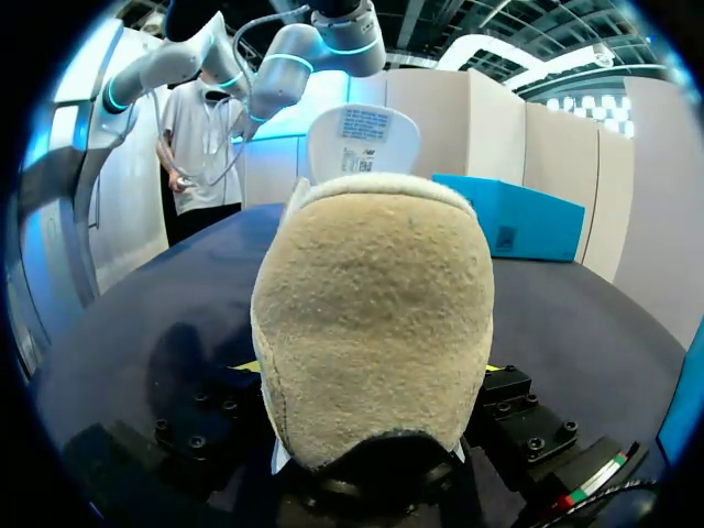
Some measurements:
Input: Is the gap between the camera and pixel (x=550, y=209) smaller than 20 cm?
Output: no
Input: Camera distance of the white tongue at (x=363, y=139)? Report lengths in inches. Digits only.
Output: 5.4
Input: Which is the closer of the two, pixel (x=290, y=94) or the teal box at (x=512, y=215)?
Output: pixel (x=290, y=94)
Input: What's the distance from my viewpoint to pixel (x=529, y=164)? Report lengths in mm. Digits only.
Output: 1605
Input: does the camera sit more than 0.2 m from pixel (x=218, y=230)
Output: yes
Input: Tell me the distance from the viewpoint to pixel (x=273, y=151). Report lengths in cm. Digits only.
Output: 160.8
